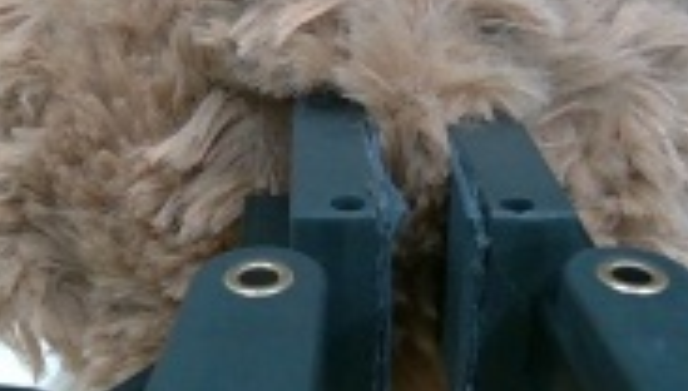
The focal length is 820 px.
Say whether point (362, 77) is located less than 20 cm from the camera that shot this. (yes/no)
Yes.
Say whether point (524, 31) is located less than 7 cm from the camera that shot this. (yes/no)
No.
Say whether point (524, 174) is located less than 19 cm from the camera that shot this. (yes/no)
Yes.
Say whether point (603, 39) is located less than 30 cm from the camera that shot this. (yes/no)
Yes.
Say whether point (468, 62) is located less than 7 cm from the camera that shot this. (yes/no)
No.
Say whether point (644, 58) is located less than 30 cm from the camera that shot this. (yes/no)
Yes.
